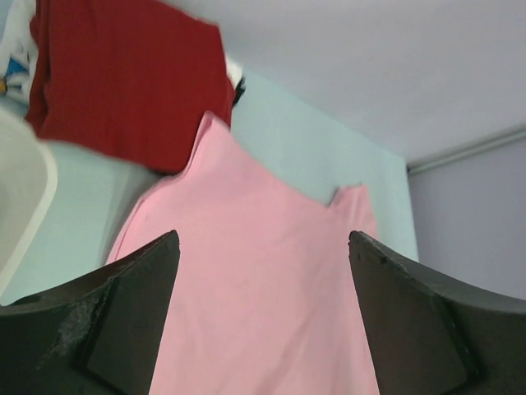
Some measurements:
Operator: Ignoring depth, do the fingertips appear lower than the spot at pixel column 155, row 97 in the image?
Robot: yes
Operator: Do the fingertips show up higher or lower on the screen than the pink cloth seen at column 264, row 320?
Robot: higher
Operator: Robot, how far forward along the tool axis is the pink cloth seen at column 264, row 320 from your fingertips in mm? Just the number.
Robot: 89
